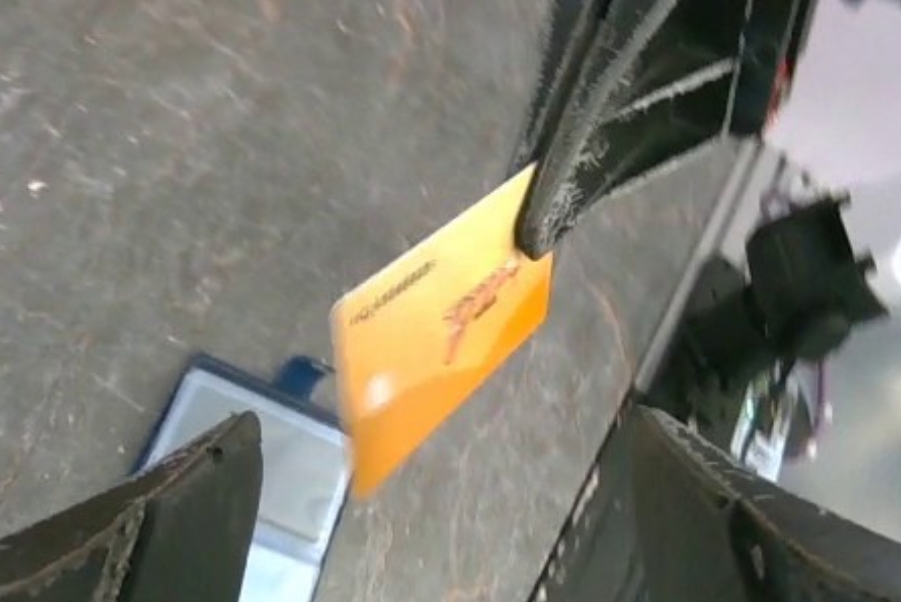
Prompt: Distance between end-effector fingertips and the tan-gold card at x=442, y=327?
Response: 36 mm away.

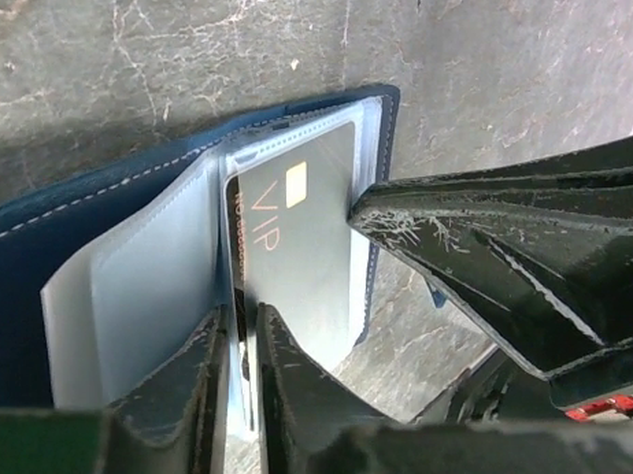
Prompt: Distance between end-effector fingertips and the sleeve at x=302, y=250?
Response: 29 mm away.

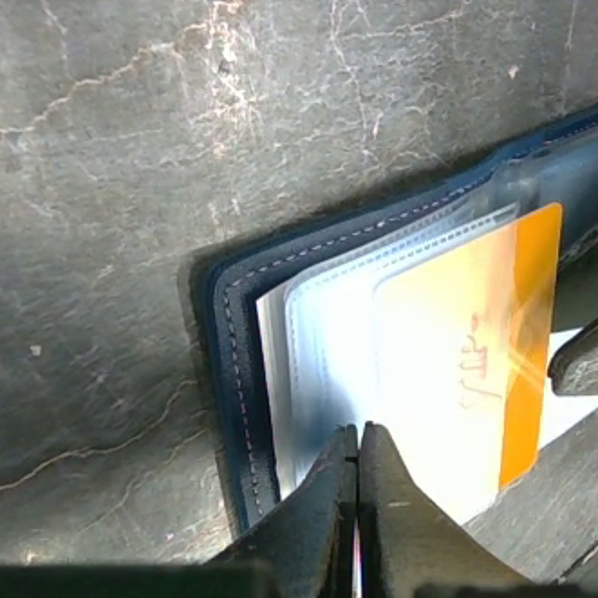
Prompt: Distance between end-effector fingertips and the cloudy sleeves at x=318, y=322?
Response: 30 mm away.

